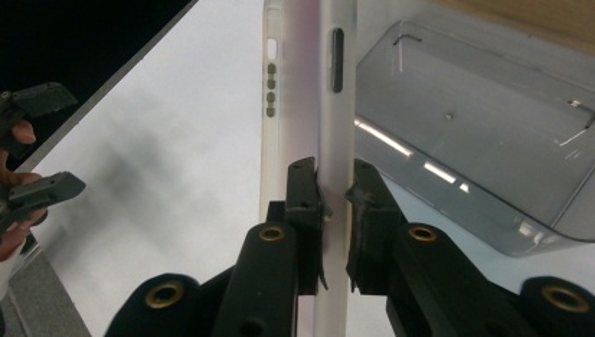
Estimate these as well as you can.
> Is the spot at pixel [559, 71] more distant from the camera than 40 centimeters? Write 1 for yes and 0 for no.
0
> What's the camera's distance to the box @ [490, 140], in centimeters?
Looks like 27.5 centimeters.
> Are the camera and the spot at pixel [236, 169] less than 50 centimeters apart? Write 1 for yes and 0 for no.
1
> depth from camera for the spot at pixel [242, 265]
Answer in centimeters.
6.2 centimeters, roughly.
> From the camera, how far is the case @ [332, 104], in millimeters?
Its depth is about 86 millimeters.
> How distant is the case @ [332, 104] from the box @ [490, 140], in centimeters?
Roughly 24.9 centimeters in a straight line.
